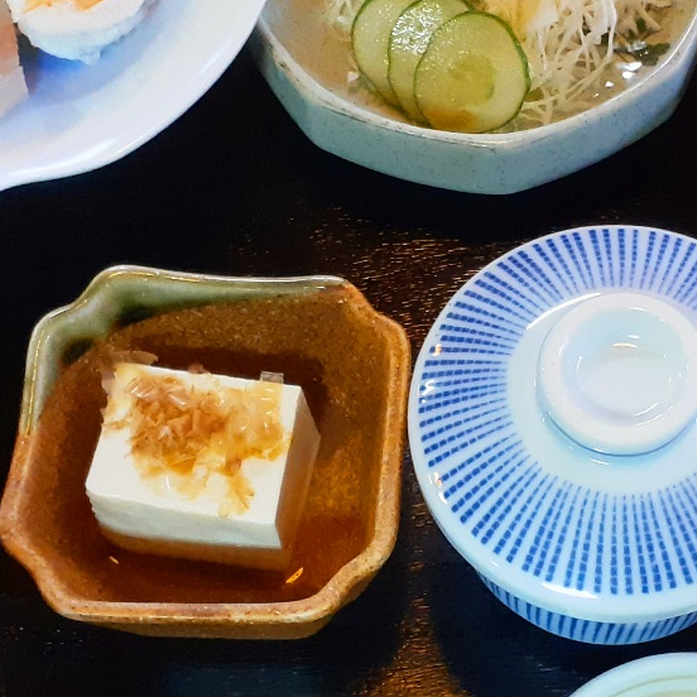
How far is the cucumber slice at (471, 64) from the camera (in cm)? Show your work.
Edges: (471, 11), (471, 132)
Actual size ≈ 2.9 cm
Size in the image = 132 - 11 = 121 px
Focal length ≈ 1460 px
Distance = focal length × actual size / size in the image = 1460 × 2.9 / 121 = 35.0 cm
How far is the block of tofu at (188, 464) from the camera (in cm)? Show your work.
Edges: (96, 447), (310, 478)
Actual size ≈ 4.5 cm
Size in the image = √((310 - 96)² + (478 - 447)²) = 216 px
Distance = focal length × actual size / size in the image = 1460 × 4.5 / 216 = 30.4 cm
